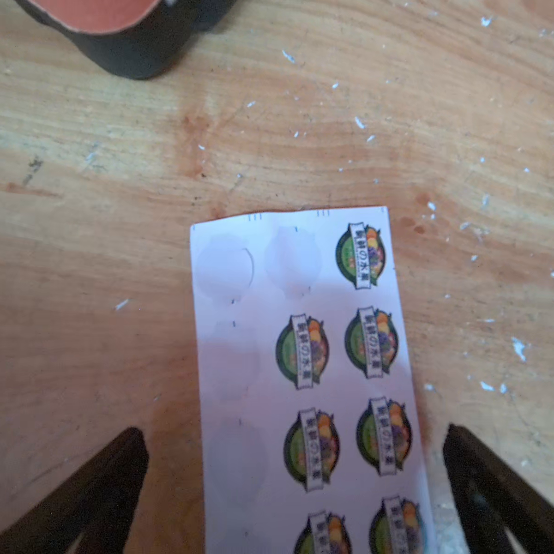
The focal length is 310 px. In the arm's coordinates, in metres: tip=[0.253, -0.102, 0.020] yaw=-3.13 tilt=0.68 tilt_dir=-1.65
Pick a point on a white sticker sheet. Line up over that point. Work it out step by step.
White sticker sheet: pixel (227, 374)
Spot straight below the gripper: (290, 435)
Error right in the picture: about -0.021 m
Error up in the picture: about 0.018 m
Picture right, in the arm's axes = (cos(yaw), sin(yaw)) = (cos(-3.13), sin(-3.13)) = (-1.000, -0.012)
Picture up, in the arm's axes = (-sin(yaw), cos(yaw)) = (0.012, -1.000)
Move = error right * picture right + error up * picture up = -0.021 * (-1.000, -0.012) + 0.018 * (0.012, -1.000) = (0.021, -0.018) m
New position = tip + move = (0.253, -0.102) + (0.021, -0.018) = (0.274, -0.120) m
Distance to move = sqrt(0.021^2 + (-0.018)^2) = 0.028 m
Lined up already (within 0.02 m)? 0.028 >= 0.02, so no
